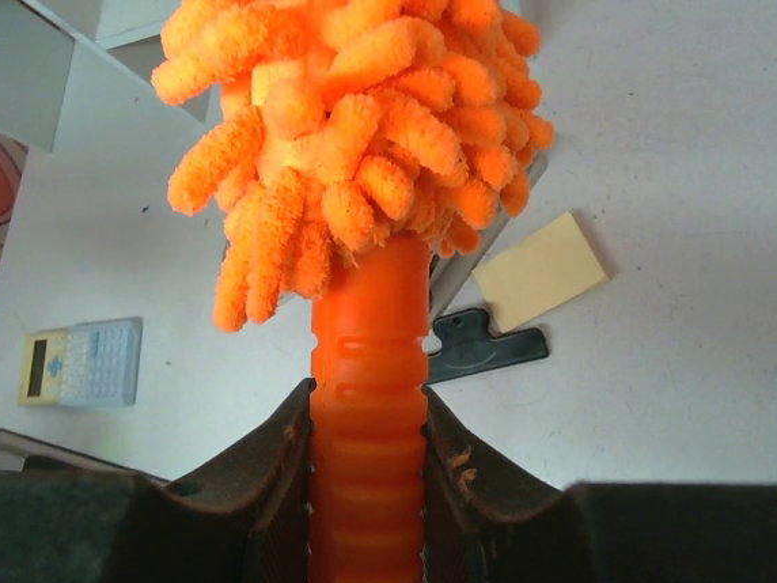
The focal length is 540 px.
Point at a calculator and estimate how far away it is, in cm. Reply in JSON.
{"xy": [83, 366], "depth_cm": 52.0}
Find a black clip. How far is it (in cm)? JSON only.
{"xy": [469, 352], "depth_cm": 36.1}
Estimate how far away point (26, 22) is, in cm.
60.9
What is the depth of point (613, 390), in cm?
32.8
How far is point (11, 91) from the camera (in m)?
0.600
